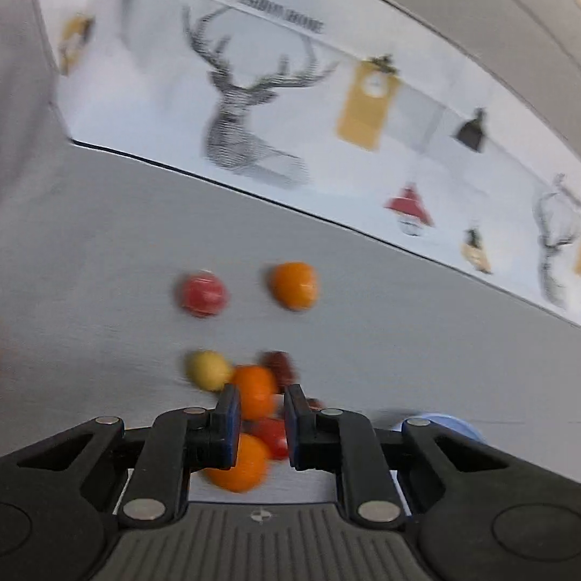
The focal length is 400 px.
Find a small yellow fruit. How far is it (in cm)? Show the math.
Location: (209, 370)
Edges: (194, 384), (222, 356)
Apparent size = sqrt((222 - 194)^2 + (384 - 356)^2) = 40 px
Actual size ≈ 2.7 cm
Distance from the camera = focal length * actual size / apparent size = 400 * 2.7 / 40 = 27.0 cm
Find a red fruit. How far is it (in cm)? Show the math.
Location: (202, 292)
Edges: (181, 294), (227, 294)
Apparent size = 227 - 181 = 46 px
Actual size ≈ 3.4 cm
Distance from the camera = focal length * actual size / apparent size = 400 * 3.4 / 46 = 29.6 cm
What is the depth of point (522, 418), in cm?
39.3
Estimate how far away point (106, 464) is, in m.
0.079
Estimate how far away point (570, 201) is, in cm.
56.0
